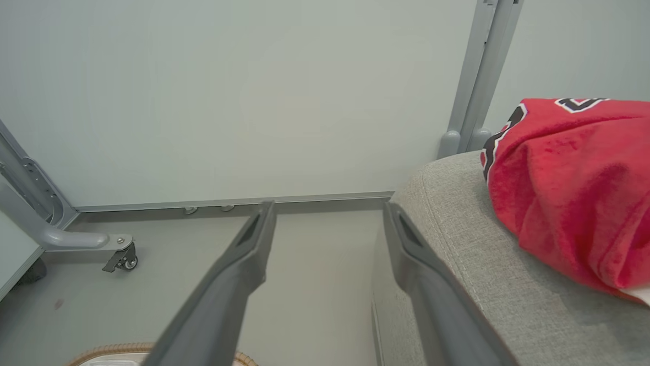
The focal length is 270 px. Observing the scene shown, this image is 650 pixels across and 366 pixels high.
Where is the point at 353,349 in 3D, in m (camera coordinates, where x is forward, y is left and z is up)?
(0.468, -0.051, -0.293)

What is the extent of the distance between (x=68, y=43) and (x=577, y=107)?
0.72 m

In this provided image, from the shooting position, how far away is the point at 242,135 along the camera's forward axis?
23.07 inches

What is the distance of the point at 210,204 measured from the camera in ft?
2.30

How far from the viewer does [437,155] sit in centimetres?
62.3

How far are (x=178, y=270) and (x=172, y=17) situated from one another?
0.52m

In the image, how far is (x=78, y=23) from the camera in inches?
17.41

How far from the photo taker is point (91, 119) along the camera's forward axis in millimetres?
550

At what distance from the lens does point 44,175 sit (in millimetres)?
622

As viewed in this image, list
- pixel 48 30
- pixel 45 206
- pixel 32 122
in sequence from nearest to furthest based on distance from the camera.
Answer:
pixel 48 30
pixel 32 122
pixel 45 206

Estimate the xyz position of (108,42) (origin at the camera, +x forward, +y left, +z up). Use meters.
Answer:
(0.464, 0.388, 0.251)

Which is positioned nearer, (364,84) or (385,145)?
(364,84)

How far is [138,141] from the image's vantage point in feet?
1.93

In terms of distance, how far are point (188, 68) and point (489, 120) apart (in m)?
0.61

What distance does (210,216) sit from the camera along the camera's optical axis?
2.485 feet

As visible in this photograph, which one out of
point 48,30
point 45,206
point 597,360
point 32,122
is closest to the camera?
point 597,360

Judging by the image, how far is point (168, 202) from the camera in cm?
69.3

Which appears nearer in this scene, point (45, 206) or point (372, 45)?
point (372, 45)

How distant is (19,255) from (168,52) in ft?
1.79

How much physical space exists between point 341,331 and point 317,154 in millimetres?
365

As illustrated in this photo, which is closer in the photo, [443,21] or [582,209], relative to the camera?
[582,209]

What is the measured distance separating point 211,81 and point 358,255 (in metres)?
0.48

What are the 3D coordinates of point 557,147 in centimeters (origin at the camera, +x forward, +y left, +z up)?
(18.2, -15.8, 2.4)
